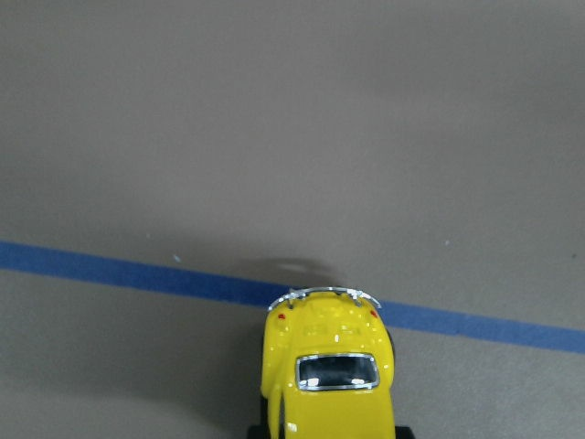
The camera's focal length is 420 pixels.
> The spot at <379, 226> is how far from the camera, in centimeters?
19.0 centimeters
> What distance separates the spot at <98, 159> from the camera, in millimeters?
181 millimeters
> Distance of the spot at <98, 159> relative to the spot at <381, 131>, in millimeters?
126 millimeters
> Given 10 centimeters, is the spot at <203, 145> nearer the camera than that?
nope
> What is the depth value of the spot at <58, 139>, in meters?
0.180 meters
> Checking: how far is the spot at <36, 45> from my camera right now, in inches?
7.1 inches
